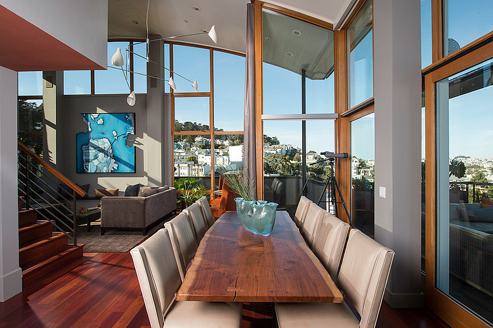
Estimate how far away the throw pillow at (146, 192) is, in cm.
575.2
